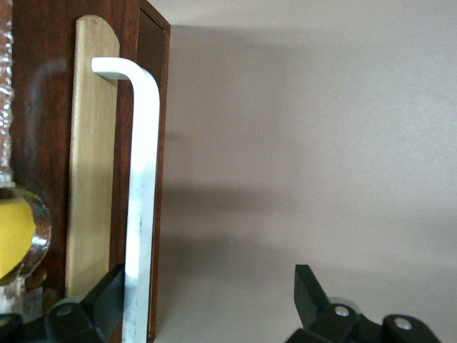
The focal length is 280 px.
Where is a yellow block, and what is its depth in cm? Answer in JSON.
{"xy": [16, 217], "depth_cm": 11.3}
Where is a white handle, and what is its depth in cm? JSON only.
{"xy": [115, 68], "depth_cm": 13.5}
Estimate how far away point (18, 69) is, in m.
0.11
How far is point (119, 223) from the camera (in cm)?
16.8
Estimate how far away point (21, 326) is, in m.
0.10
